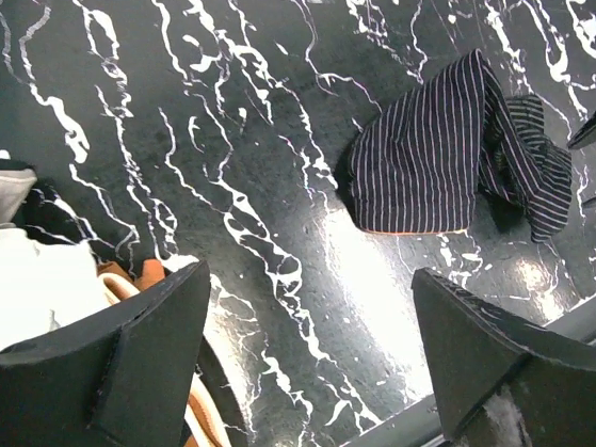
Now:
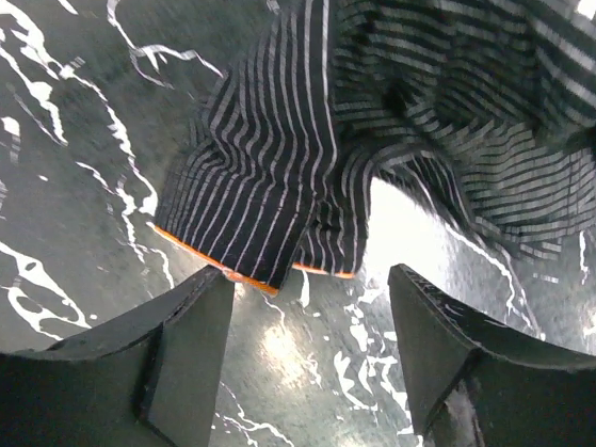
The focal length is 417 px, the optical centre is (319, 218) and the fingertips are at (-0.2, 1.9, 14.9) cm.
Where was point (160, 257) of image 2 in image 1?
[322, 196]
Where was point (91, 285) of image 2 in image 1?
[277, 213]
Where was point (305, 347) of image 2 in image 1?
[411, 261]
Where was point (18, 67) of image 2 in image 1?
[252, 81]
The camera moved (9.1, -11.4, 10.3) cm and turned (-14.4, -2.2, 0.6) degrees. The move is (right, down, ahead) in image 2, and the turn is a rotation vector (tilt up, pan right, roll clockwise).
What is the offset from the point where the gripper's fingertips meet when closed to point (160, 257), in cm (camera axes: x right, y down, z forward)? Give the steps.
Same point in image 1: (322, 196)
Lens distortion: small
Corrected for the turn = (322, 196) rotated by (14.4, 2.2, -0.6) degrees = (338, 87)
Shift in x = 338 − 160 = 178 px
Pixels from centre = 338 − 319 = 19 px
Depth = (focal length × move right − pixels from centre × move ahead) / shift = (417 × 9.1 − 19 × 10.3) / 178 = (3794.7 − 195.7) / 178 = 3599 / 178 = 20.2 cm
Right of the camera = (x − centre x) × depth / focal length = (160 − 319) × 20.2 / 417 = -7.7 cm
Down from the camera = (y − centre y) × depth / focal length = (257 − 218) × 20.2 / 417 = 1.9 cm
Offset = (right, down, depth) − fingertips = (-7.7, 1.9, 20.2) − (-0.2, 1.9, 14.9) = (-7.5, 0.0, 5.3) cm
Between the fingers? no
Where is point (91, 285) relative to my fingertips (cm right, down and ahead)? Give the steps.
Same point in image 1: (277, 213)
Lens distortion: small
Corrected for the turn = (277, 213) rotated by (14.4, 2.2, -0.6) degrees = (291, 106)
Shift in x = 291 − 91 = 200 px
Pixels from centre = 291 − 319 = -28 px
Depth = (focal length × move right − pixels from centre × move ahead) / shift = (417 × 9.1 − (-28) × 10.3) / 200 = (3794.7 − (-288.4)) / 200 = 4083.1 / 200 = 20.4 cm
Right of the camera = (x − centre x) × depth / focal length = (91 − 319) × 20.4 / 417 = -11.2 cm
Down from the camera = (y − centre y) × depth / focal length = (285 − 218) × 20.4 / 417 = 3.3 cm
Offset = (right, down, depth) − fingertips = (-11.2, 3.3, 20.4) − (-0.2, 1.9, 14.9) = (-11.0, 1.4, 5.5) cm
Between the fingers? no
